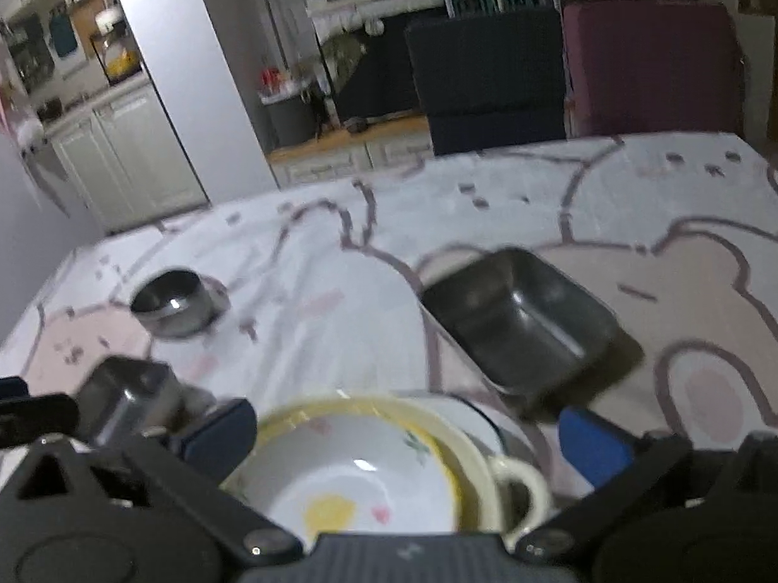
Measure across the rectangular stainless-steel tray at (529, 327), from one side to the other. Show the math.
Actual size ~ 9.8 cm
Edges: (471, 358), (565, 277)
Size in pixels = sqrt((565 - 471)**2 + (358 - 277)**2) = 124 px
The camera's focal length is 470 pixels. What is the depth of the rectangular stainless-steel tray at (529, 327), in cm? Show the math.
Depth = focal length * actual size / size in pixels = 470 * 9.8 / 124 = 37.1 cm
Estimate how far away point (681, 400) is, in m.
0.286
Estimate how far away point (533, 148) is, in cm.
59.5
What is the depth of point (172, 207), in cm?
243.0
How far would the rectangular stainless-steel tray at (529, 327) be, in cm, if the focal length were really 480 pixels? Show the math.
Depth = focal length * actual size / size in pixels = 480 * 9.8 / 124 = 37.9 cm
